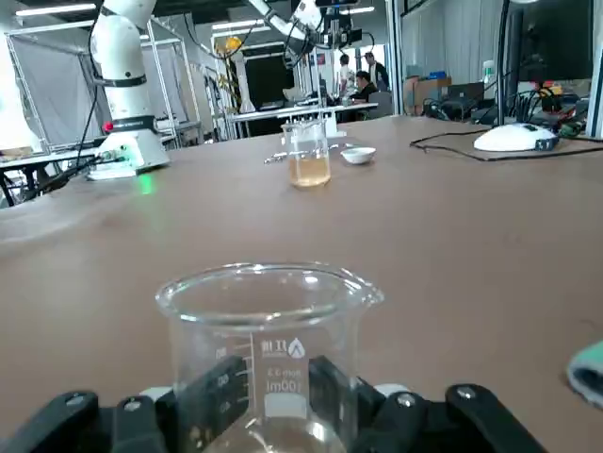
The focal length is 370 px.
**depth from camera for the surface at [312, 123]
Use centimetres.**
Around 60.6 cm.

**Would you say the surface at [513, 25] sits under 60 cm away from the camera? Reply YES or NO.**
NO.

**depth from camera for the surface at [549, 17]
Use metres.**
Around 1.136 m.

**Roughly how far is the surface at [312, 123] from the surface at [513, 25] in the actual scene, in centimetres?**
Around 108.1 cm.

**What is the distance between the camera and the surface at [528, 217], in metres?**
Around 0.356 m.

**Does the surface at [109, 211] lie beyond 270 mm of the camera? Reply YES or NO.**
YES.

